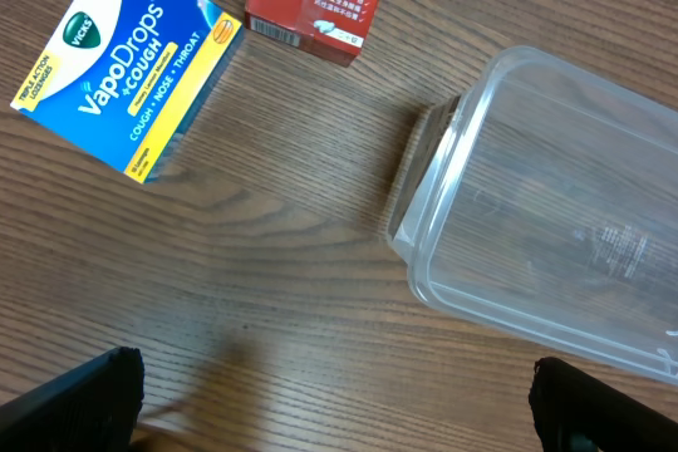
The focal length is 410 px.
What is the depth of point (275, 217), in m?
0.28
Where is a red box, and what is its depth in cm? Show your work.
Position in the image: (322, 25)
Edges: (261, 33), (367, 33)
Apparent span = 367 - 261 = 106 px
True span ≈ 6.7 cm
Depth = focal length * true span / apparent span = 410 * 6.7 / 106 = 25.9 cm
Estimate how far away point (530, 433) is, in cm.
34.1
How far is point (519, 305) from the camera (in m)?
0.32
